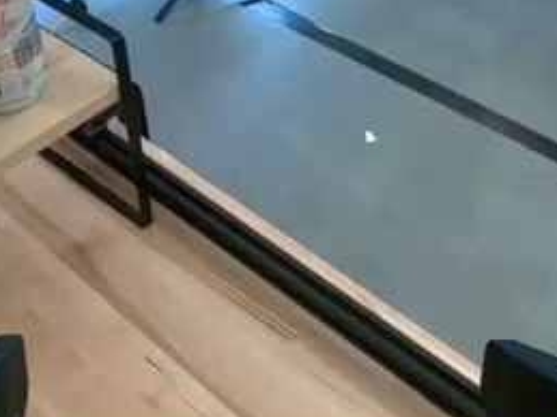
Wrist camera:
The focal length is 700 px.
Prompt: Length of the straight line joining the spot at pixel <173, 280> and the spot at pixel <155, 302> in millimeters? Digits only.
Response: 23

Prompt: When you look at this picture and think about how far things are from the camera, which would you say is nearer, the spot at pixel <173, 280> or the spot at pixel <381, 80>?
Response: spot at pixel <173, 280>

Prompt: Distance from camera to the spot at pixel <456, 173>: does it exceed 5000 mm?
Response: No

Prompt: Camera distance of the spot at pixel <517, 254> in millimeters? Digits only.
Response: 1693

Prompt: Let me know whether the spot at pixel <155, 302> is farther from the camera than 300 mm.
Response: Yes

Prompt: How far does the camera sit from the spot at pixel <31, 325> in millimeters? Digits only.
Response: 494

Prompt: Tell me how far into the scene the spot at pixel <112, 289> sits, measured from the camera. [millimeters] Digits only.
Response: 520

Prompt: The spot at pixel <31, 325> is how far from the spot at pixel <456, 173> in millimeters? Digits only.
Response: 1528

